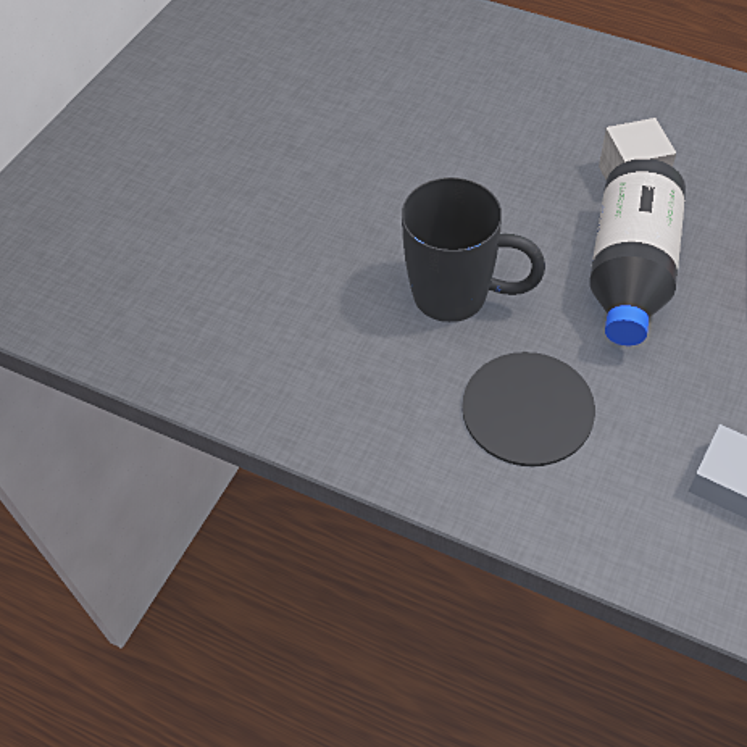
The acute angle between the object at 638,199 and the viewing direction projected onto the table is 18 degrees.
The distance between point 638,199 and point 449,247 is 148 millimeters.
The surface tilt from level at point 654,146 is 0 degrees.
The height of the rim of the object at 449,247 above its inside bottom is 84 millimeters.
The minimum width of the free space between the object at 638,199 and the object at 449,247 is 38 millimeters.
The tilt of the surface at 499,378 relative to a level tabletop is 0 degrees.
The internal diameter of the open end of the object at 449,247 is 69 millimeters.
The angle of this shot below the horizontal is 55 degrees.
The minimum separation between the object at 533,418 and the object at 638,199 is 33 millimeters.
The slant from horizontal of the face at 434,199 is 89 degrees.
